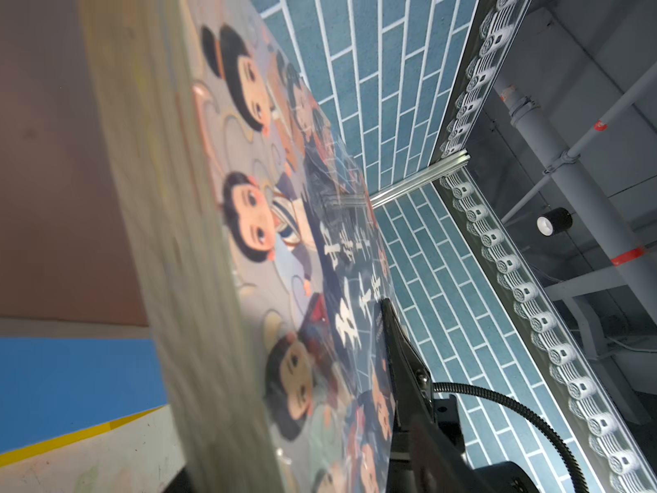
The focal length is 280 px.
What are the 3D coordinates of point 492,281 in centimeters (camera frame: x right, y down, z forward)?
(44.3, 9.3, 75.0)

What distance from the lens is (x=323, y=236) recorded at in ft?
0.344

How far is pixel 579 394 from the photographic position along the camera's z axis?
643 millimetres

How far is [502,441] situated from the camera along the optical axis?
65.0 centimetres

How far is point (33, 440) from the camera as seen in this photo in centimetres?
25.3

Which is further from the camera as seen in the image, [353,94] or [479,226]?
[479,226]

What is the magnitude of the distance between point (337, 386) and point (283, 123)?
0.081 m

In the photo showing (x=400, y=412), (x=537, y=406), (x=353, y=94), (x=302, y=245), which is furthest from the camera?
(x=537, y=406)

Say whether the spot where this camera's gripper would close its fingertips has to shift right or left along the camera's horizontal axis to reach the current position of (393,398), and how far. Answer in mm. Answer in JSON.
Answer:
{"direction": "right", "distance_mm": 42}

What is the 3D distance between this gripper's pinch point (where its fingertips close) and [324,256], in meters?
0.056

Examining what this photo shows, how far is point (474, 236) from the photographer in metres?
0.793

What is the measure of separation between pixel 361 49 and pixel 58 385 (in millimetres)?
567

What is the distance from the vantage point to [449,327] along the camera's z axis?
29.21 inches

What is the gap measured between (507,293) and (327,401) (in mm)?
817

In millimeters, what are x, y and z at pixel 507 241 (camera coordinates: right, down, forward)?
(490, -9, 771)

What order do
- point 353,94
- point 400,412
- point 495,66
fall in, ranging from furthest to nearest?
point 495,66 → point 353,94 → point 400,412

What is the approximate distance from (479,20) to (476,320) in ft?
1.970

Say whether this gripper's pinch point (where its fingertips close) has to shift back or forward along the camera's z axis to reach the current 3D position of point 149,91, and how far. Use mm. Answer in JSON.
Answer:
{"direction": "back", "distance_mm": 37}

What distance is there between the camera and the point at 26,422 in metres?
0.254

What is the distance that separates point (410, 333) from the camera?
29.90 inches

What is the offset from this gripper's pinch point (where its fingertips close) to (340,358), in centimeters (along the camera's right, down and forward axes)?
(0.7, -2.2, 0.2)

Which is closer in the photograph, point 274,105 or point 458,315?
point 274,105

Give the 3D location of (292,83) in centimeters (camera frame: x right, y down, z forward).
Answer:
(-1.5, -5.9, 11.4)

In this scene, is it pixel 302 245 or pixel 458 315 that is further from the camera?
pixel 458 315

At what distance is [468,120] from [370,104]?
1.085 feet

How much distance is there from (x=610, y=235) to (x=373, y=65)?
82.94 inches

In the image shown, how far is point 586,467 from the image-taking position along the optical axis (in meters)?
0.607
